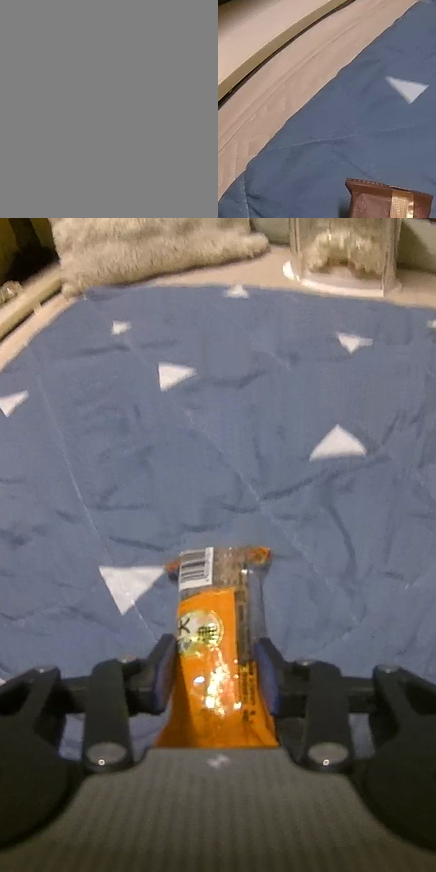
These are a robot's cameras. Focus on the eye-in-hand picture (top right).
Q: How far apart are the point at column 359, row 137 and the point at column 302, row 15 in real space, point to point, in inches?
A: 9 inches.
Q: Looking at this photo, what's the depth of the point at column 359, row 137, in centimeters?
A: 25 centimeters.
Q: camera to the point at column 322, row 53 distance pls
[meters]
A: 0.35 meters.
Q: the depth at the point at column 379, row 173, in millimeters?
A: 221 millimeters.
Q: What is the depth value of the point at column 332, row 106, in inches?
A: 11 inches.
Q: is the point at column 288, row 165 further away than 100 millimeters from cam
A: Yes.
